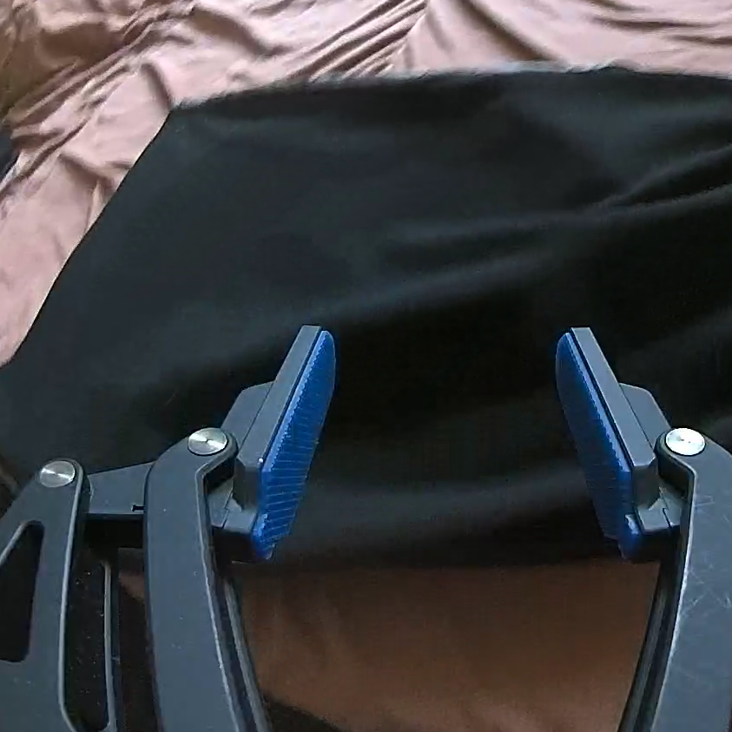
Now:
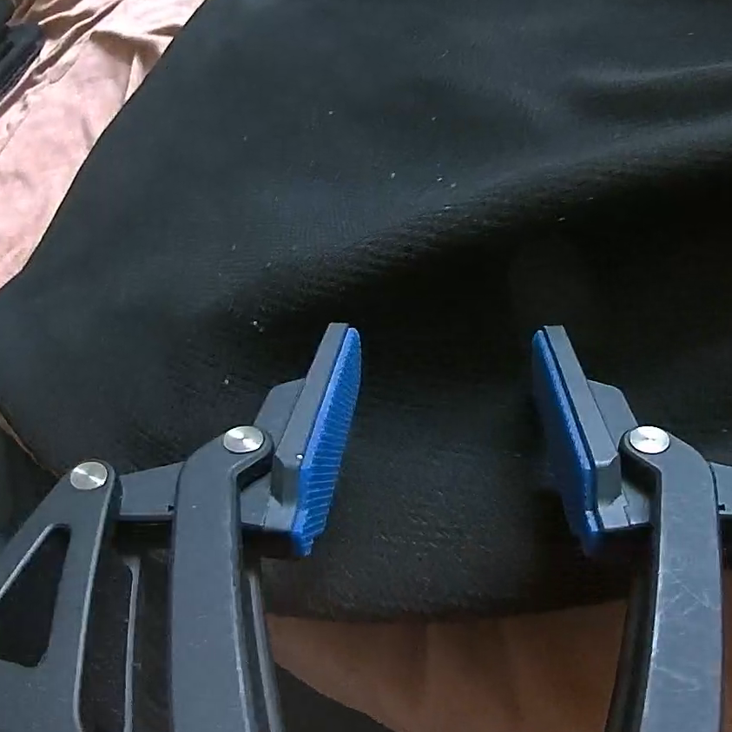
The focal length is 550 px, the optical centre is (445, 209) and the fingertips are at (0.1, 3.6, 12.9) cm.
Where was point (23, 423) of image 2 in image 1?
[16, 471]
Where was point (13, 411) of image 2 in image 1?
[8, 461]
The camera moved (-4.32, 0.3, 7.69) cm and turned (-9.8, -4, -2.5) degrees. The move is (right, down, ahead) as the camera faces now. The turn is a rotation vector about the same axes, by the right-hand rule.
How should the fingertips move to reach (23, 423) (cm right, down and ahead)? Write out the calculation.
Same point in image 1: (16, 471)
Lens distortion: too large to triangulate
Estimated depth ≈ 13.8 cm
Right of the camera ≈ -14.7 cm
Down from the camera ≈ 7.5 cm
From the fingertips = (right, down, depth) − fingertips = (-14.7, 7.5, 13.8) − (0.1, 3.6, 12.9) = (-14.8, 3.9, 0.9) cm
Between the fingers? no
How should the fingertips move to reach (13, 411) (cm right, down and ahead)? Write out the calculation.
Same point in image 1: (8, 461)
Lens distortion: too large to triangulate
Estimated depth ≈ 14.1 cm
Right of the camera ≈ -15.5 cm
Down from the camera ≈ 7.2 cm
From the fingertips = (right, down, depth) − fingertips = (-15.5, 7.2, 14.1) − (0.1, 3.6, 12.9) = (-15.6, 3.6, 1.2) cm
Between the fingers? no
